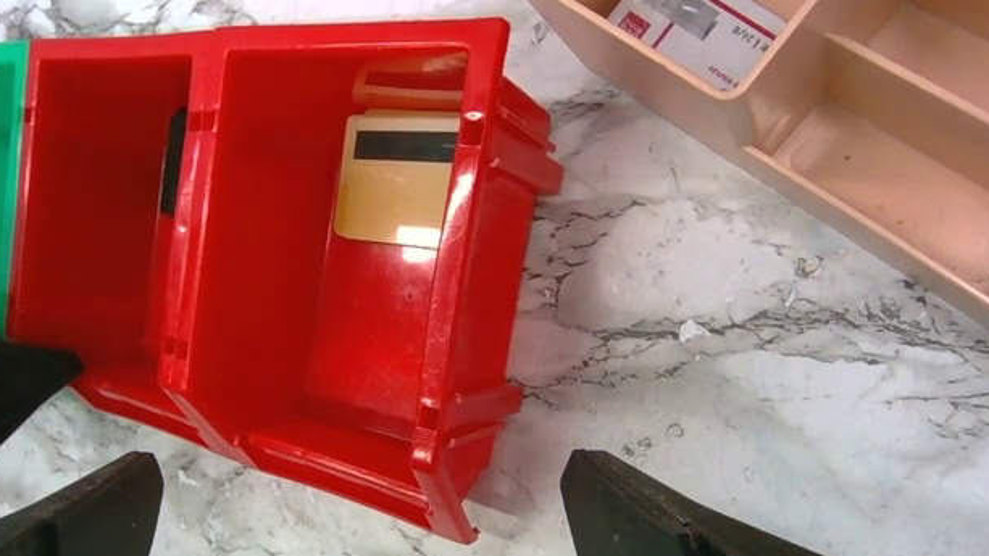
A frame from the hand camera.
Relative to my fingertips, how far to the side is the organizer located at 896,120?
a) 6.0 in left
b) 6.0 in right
b)
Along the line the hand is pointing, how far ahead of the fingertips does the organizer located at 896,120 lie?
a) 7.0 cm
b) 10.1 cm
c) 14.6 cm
b)
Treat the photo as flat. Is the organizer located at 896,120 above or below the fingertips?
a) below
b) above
b)
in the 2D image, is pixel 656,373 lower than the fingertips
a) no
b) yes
a)
